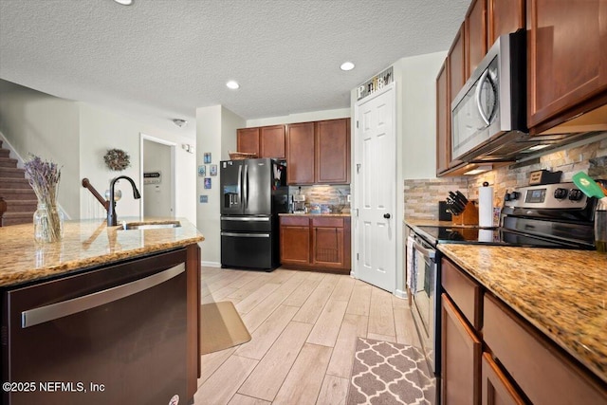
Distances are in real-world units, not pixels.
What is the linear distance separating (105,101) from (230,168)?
2.24 m

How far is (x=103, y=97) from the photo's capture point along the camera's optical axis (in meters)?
3.84

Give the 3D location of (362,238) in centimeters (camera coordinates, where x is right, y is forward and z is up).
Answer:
(77, 332, -47)

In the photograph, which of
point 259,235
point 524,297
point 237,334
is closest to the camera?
point 524,297

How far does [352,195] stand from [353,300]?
4.55 ft

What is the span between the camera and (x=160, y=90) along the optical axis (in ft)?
11.7

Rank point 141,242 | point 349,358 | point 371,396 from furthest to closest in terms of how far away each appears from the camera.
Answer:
point 349,358, point 371,396, point 141,242

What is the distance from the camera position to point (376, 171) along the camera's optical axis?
3.11 m

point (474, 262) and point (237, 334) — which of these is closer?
point (474, 262)

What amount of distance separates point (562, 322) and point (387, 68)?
10.3 feet

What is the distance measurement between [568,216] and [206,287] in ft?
10.8

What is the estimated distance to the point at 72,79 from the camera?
10.6ft

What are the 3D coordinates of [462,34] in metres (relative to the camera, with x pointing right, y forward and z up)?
(1.07, 1.73, 1.13)

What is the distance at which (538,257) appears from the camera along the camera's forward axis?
87 cm

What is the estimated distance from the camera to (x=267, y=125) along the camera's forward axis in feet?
15.1

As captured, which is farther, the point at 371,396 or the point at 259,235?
the point at 259,235

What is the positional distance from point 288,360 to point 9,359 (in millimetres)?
1419

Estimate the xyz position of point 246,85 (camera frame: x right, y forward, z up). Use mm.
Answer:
(-764, 3422, 1553)

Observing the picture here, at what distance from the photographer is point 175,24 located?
87.4 inches

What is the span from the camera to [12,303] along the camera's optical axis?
0.59 metres

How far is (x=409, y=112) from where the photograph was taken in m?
2.77

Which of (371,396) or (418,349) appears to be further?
(418,349)

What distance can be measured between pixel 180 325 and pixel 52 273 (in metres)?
0.61
